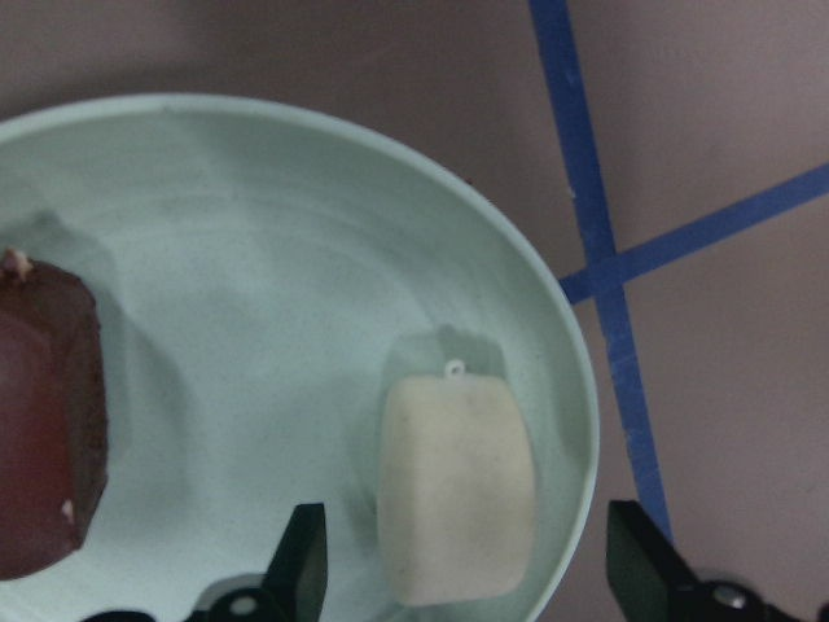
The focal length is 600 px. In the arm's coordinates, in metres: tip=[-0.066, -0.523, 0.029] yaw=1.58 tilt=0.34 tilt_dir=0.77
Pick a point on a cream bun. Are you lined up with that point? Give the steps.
Cream bun: at (455, 490)
Where the gripper would land: (464, 528)
Offset right in the picture ≈ -0.005 m
Offset up in the picture ≈ 0.018 m
Picture right, in the arm's axes = (cos(yaw), sin(yaw)) = (cos(1.58), sin(1.58)) = (-0.009, 1.000)
Picture up, in the arm's axes = (-sin(yaw), cos(yaw)) = (-1.000, -0.009)
Move = offset right × picture right + offset up × picture up = -0.005 × (-0.009, 1.000) + 0.018 × (-1.000, -0.009) = (-0.018, -0.005) m
Goal = tip + move = (-0.066, -0.523) + (-0.018, -0.005) = (-0.084, -0.528) m
Length of the move = √((-0.018)² + (-0.005)²) = 0.019 m
Lined up (within 0.02 m)? 0.019 < 0.02, so yes
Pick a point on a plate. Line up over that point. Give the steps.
Plate: at (259, 232)
Where the gripper would land: (464, 528)
Offset right in the picture ≈ -0.046 m
Offset up in the picture ≈ 0.078 m
Picture right, in the arm's axes = (cos(yaw), sin(yaw)) = (cos(1.58), sin(1.58)) = (-0.009, 1.000)
Picture up, in the arm's axes = (-sin(yaw), cos(yaw)) = (-1.000, -0.009)
Move = offset right × picture right + offset up × picture up = -0.046 × (-0.009, 1.000) + 0.078 × (-1.000, -0.009) = (-0.078, -0.047) m
Goal = tip + move = (-0.066, -0.523) + (-0.078, -0.047) = (-0.144, -0.570) m
Length of the move = √((-0.078)² + (-0.047)²) = 0.091 m
Lined up before moving (within 0.02 m)? 0.091 ≥ 0.02, so no
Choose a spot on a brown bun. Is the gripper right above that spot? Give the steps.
Brown bun: at (45, 416)
Where the gripper would land: (464, 528)
Offset right in the picture ≈ -0.089 m
Offset up in the picture ≈ 0.052 m
Picture right, in the arm's axes = (cos(yaw), sin(yaw)) = (cos(1.58), sin(1.58)) = (-0.009, 1.000)
Picture up, in the arm's axes = (-sin(yaw), cos(yaw)) = (-1.000, -0.009)
Move = offset right × picture right + offset up × picture up = -0.089 × (-0.009, 1.000) + 0.052 × (-1.000, -0.009) = (-0.051, -0.089) m
Goal = tip + move = (-0.066, -0.523) + (-0.051, -0.089) = (-0.117, -0.612) m
Length of the move = √((-0.051)² + (-0.089)²) = 0.103 m
Lined up (within 0.02 m)? 0.103 ≥ 0.02, so no
